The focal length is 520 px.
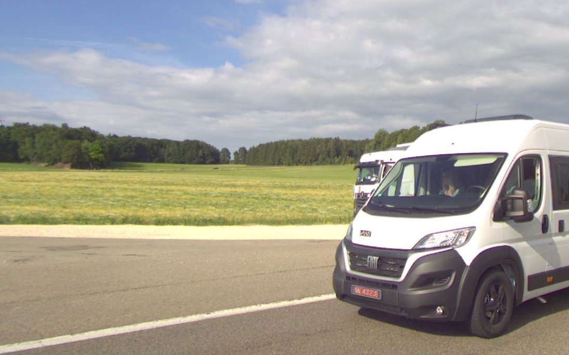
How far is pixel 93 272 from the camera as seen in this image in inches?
402

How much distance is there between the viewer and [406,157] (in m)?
6.98

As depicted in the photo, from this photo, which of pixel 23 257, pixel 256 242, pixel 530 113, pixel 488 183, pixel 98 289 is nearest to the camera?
pixel 488 183

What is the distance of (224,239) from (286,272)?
305 inches

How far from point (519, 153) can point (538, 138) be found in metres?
0.46

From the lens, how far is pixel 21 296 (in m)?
7.86

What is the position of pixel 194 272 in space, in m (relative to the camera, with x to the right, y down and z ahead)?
(-1.66, 1.73, 9.93)

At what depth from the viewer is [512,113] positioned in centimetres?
660

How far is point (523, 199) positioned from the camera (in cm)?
533

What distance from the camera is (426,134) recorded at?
23.6 ft

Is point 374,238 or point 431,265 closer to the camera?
point 431,265

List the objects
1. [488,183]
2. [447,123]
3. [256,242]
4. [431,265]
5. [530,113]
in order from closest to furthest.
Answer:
1. [431,265]
2. [488,183]
3. [530,113]
4. [447,123]
5. [256,242]

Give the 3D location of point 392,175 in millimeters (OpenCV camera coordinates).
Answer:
(1475, -22, 6949)

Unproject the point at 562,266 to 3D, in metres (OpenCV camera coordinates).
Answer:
(3.43, 1.06, 6.05)

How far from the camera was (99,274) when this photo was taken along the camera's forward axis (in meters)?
9.84

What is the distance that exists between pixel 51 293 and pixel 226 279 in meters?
2.62

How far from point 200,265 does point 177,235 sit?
8.57 meters

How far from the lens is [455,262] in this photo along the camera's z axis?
16.4 ft

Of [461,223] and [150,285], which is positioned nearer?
[461,223]

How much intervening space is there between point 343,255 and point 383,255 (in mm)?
603

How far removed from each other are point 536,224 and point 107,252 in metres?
10.9

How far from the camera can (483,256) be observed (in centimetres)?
507

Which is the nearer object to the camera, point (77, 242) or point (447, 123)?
point (447, 123)
